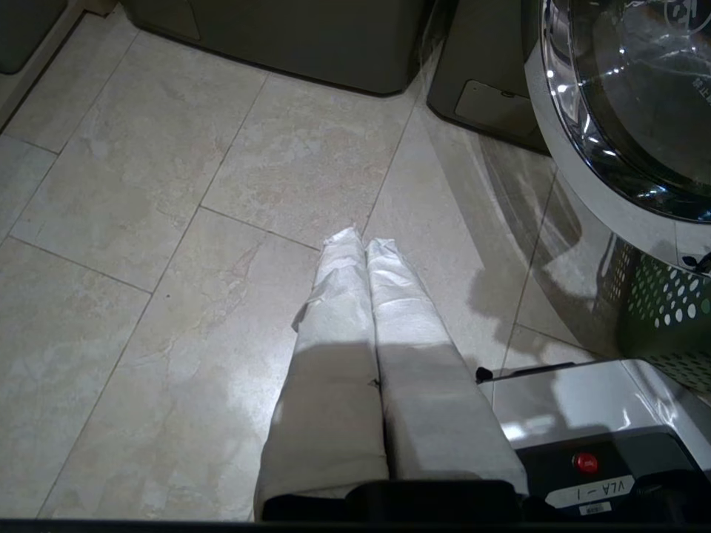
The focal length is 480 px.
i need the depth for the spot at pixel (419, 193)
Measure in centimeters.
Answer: 103.2cm
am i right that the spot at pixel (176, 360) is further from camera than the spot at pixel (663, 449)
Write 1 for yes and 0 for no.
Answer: 1
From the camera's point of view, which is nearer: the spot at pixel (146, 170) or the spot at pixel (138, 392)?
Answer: The spot at pixel (138, 392)
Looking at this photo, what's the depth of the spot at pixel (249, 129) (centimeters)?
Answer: 105.7cm
